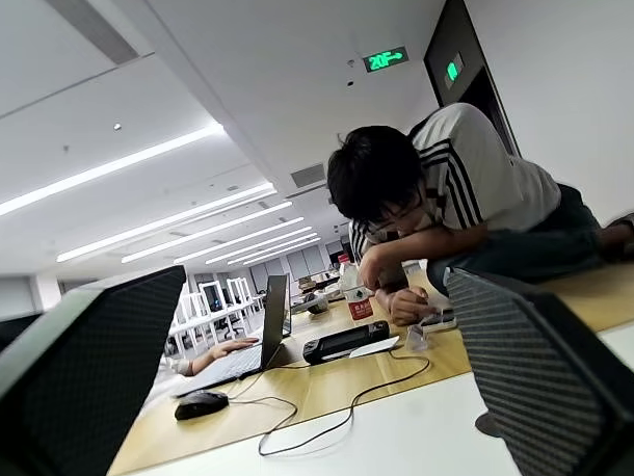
1. Work out how far the spot at 105,26 is from the camera's viewpoint. (in m)
It's about 2.11 m away.
2. Work out how far the spot at 200,73 is from the camera's viewpoint. (in m)
It's about 2.46 m away.
3. Work out how far the spot at 102,432 is from the camera's viewpoint. (in m)
It's about 0.06 m away.
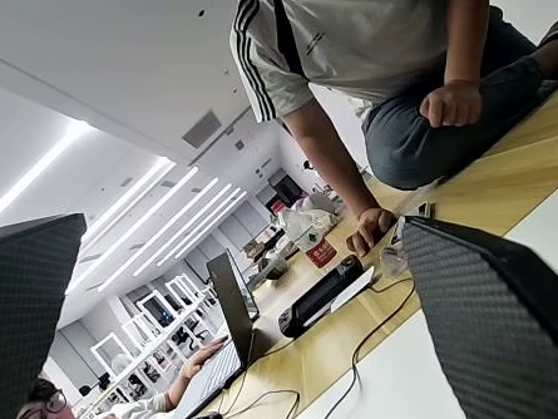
4. Work out how far the spot at 556,45 is from the camera's viewpoint. (in m)
It's about 0.81 m away.
5. Work out how far the spot at 322,65 is from the camera's viewpoint. (in m)
It's about 0.89 m away.
6. Work out how far the spot at 35,228 is from the camera's viewpoint. (in m)
It's about 0.07 m away.
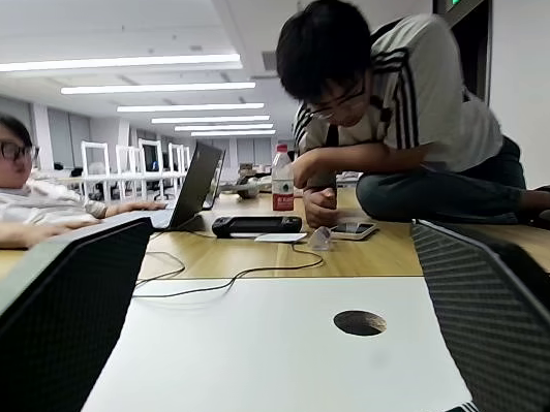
7. Work out how far the spot at 251,331 is from the camera's viewpoint. (in m)
It's about 0.30 m away.
8. Work out how far the spot at 212,255 is from the camera's viewpoint. (in m)
It's about 0.55 m away.
9. Work out how far the spot at 148,313 is from the camera's viewpoint. (in m)
It's about 0.34 m away.
